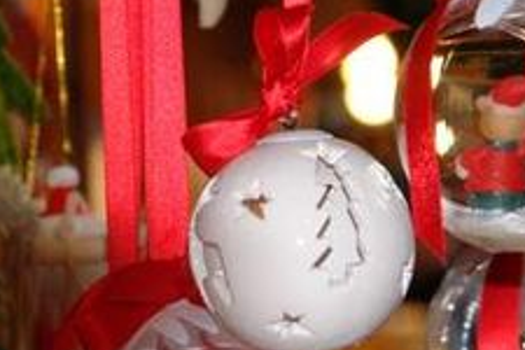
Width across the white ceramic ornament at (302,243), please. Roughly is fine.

6 cm

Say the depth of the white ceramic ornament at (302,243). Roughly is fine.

88 cm

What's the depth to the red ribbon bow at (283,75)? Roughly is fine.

93 cm

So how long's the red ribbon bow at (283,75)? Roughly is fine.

6 cm

